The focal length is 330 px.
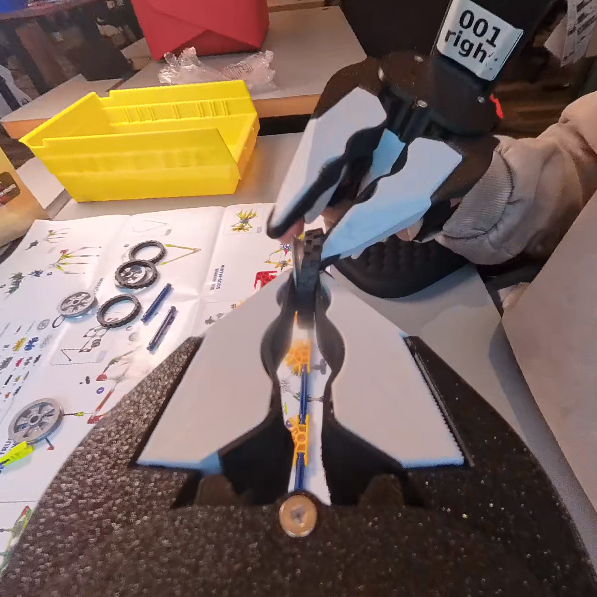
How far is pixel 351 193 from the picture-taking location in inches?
7.81

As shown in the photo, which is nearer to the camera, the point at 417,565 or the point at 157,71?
the point at 417,565

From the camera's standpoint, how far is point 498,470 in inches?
2.39

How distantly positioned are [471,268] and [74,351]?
1.396 ft

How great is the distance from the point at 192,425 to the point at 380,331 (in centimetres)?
5.8

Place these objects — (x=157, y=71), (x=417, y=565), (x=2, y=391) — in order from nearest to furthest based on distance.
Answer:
(x=417, y=565)
(x=2, y=391)
(x=157, y=71)

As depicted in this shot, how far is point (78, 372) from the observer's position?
0.313m

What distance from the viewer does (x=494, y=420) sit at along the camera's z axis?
70 millimetres

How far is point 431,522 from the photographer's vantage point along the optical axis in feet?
0.163

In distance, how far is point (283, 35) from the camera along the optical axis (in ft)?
3.433

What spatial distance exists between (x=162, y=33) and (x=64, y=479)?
1.124m

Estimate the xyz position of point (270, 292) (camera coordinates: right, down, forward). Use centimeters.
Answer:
(-1.0, -0.2, 11.7)

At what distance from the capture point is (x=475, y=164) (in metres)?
0.164

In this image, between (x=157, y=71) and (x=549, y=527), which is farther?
(x=157, y=71)

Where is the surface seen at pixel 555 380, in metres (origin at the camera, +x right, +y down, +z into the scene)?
(0.174, 0.055, 0.214)

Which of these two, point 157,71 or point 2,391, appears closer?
point 2,391

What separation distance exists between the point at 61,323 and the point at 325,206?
1.075ft

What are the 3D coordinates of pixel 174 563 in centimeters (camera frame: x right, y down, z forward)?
(-1.8, 3.8, 4.6)

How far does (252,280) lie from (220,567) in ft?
1.114

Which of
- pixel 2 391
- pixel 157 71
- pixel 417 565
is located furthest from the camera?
pixel 157 71

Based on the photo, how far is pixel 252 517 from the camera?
51 mm

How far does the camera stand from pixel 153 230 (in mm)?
468

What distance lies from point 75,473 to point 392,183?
0.147 meters
